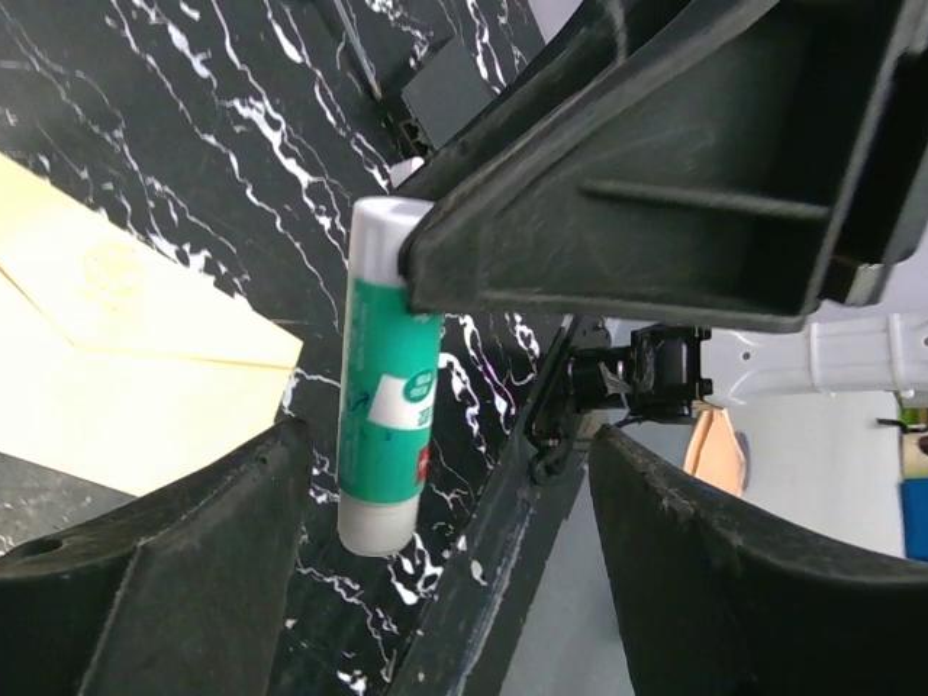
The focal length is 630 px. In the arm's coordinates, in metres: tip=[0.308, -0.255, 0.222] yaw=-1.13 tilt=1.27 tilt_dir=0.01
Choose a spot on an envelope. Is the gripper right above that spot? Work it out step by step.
Envelope: pixel (47, 344)
Going straight down, the gripper lands at: (74, 442)
Error right in the picture: about -0.016 m
Error up in the picture: about 0.041 m
Picture right, in the arm's axes = (cos(yaw), sin(yaw)) = (cos(-1.13), sin(-1.13)) = (0.427, -0.904)
Picture up, in the arm's axes = (-sin(yaw), cos(yaw)) = (0.904, 0.427)
Move = error right * picture right + error up * picture up = -0.016 * (0.427, -0.904) + 0.041 * (0.904, 0.427) = (0.030, 0.032) m
Target = tip + move = (0.308, -0.255) + (0.030, 0.032) = (0.338, -0.223) m
Length of the move = sqrt(0.030^2 + 0.032^2) = 0.044 m
Lined up (within 0.02 m)? 0.044 >= 0.02, so no
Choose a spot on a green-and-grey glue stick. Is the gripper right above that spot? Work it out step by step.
Green-and-grey glue stick: pixel (389, 370)
Going straight down, the gripper lands at: (74, 442)
Error right in the picture: about -0.035 m (measured parallel to the ground, though from here the point appears right of the landing spot)
Error up in the picture: about 0.009 m
Picture right, in the arm's axes = (cos(yaw), sin(yaw)) = (cos(-1.13), sin(-1.13)) = (0.427, -0.904)
Picture up, in the arm's axes = (-sin(yaw), cos(yaw)) = (0.904, 0.427)
Move = error right * picture right + error up * picture up = -0.035 * (0.427, -0.904) + 0.009 * (0.904, 0.427) = (-0.007, 0.035) m
Target = tip + move = (0.308, -0.255) + (-0.007, 0.035) = (0.301, -0.220) m
Length of the move = sqrt((-0.007)^2 + 0.035^2) = 0.036 m
Lined up (within 0.02 m)? 0.036 >= 0.02, so no
